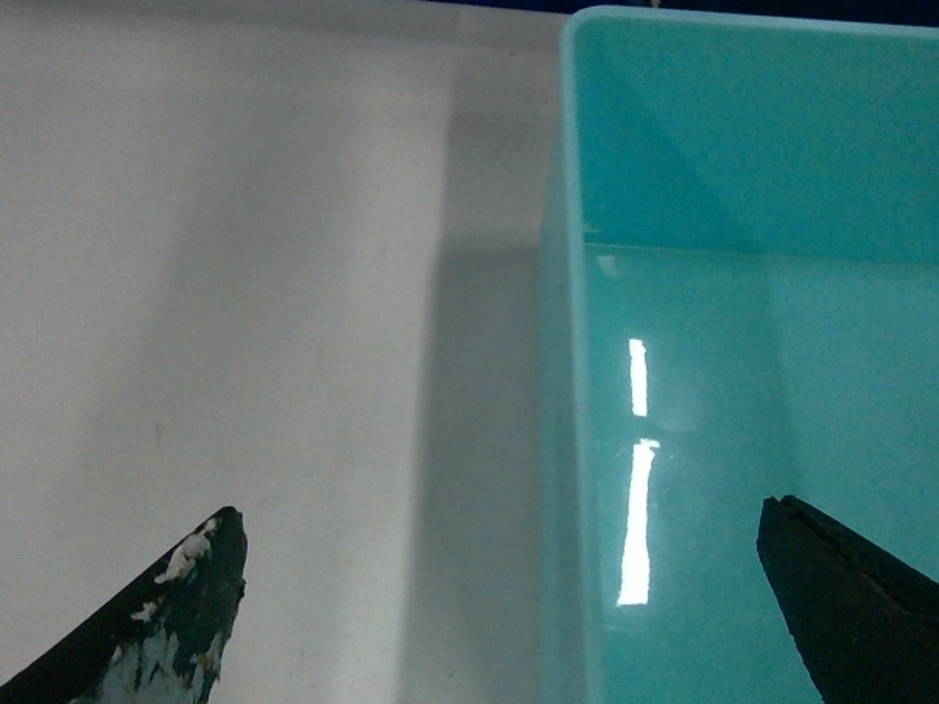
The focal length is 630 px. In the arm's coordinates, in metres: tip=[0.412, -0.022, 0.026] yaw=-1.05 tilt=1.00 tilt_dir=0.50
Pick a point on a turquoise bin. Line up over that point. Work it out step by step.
Turquoise bin: at (754, 464)
Going straight down, the gripper lands at: (473, 617)
Error right in the picture ≈ 0.105 m
Error up in the picture ≈ 0.050 m
Picture right, in the arm's axes = (cos(yaw), sin(yaw)) = (cos(-1.05), sin(-1.05)) = (0.498, -0.867)
Picture up, in the arm's axes = (-sin(yaw), cos(yaw)) = (0.867, 0.498)
Move = error right · picture right + error up · picture up = 0.105 · (0.498, -0.867) + 0.050 · (0.867, 0.498) = (0.096, -0.066) m
Target = tip + move = (0.412, -0.022) + (0.096, -0.066) = (0.508, -0.088) m
Distance to move = √(0.096² + (-0.066)²) = 0.116 m
Lined up already (within 0.02 m)? 0.116 ≥ 0.02, so no
